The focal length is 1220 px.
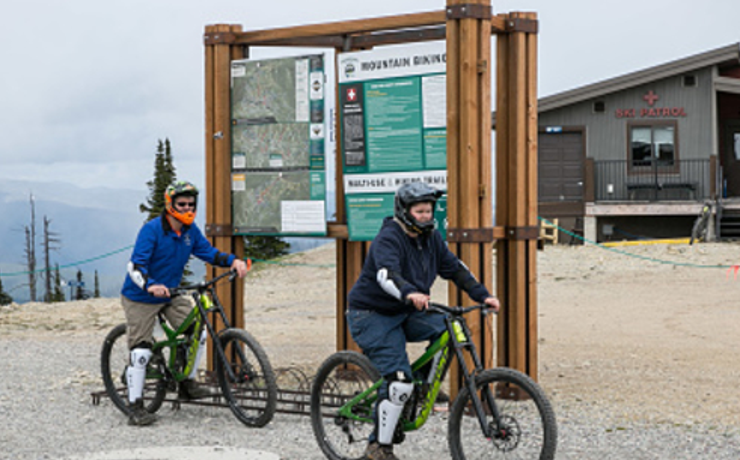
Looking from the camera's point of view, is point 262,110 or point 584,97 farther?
point 584,97

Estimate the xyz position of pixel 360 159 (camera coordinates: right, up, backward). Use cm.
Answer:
(-8, 61, -1049)

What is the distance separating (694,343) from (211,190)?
22.6ft

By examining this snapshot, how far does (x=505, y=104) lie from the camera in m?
10.2

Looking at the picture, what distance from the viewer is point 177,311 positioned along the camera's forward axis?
389 inches

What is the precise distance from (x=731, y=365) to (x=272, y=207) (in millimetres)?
5292

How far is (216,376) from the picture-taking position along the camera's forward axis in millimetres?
10367

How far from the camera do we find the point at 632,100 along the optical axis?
111 feet

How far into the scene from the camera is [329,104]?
10813 mm

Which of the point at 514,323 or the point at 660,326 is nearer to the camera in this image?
the point at 514,323

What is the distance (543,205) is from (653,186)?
3.09 meters

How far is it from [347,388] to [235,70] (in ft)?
14.6

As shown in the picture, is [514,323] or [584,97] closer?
[514,323]

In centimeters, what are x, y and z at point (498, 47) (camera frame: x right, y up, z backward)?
(108, 154, -1025)

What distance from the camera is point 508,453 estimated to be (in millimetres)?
6689

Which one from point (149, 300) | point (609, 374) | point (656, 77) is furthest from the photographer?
point (656, 77)

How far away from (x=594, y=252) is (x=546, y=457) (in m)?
22.6

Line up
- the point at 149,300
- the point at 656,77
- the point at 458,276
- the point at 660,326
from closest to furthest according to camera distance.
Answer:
1. the point at 458,276
2. the point at 149,300
3. the point at 660,326
4. the point at 656,77

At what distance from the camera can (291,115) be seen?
1109 cm

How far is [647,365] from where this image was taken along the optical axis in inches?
511

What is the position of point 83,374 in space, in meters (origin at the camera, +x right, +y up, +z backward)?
(-2.98, -1.51, -13.01)

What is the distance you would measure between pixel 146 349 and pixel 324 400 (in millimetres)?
2331

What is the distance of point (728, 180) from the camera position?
34655 millimetres
